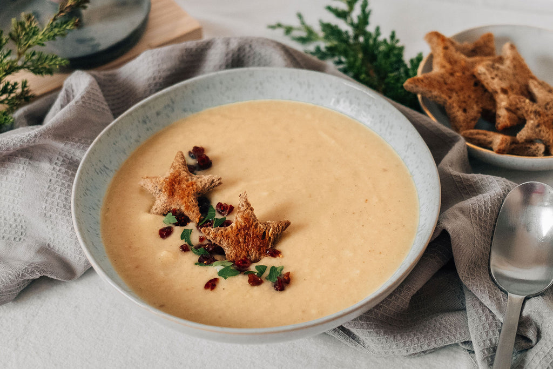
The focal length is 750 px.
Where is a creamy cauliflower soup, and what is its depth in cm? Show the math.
Pixel: (278, 186)
Endpoints: (103, 233), (415, 195)
Size in pixels = sqrt((415 - 103)**2 + (233 - 195)**2) = 314 px
True size ~ 17.0 cm
Distance = focal length * true size / size in pixels = 750 * 17.0 / 314 = 40.6 cm
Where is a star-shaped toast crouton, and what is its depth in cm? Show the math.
Pixel: (453, 83)
Endpoints: (426, 35), (475, 125)
Size in pixels = sqrt((475 - 426)**2 + (125 - 35)**2) = 102 px
True size ~ 6.5 cm
Distance = focal length * true size / size in pixels = 750 * 6.5 / 102 = 47.8 cm
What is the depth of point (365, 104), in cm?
45.5
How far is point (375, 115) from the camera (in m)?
0.451
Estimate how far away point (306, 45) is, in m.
0.579
